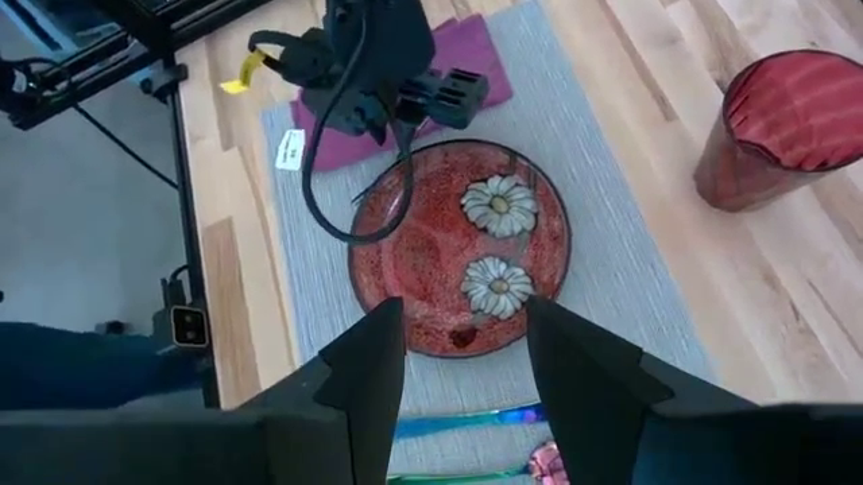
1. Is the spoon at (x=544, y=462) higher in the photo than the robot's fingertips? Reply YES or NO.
NO.
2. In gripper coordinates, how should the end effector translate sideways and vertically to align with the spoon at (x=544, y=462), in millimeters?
Right 86 mm; down 240 mm.
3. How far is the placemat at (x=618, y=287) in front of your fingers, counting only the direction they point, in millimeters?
254 mm.
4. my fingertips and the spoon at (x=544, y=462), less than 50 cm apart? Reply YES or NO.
YES.
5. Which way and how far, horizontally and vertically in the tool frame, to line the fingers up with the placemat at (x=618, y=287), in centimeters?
Right 15.9 cm; down 11.7 cm.
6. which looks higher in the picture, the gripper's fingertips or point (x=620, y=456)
The gripper's fingertips.
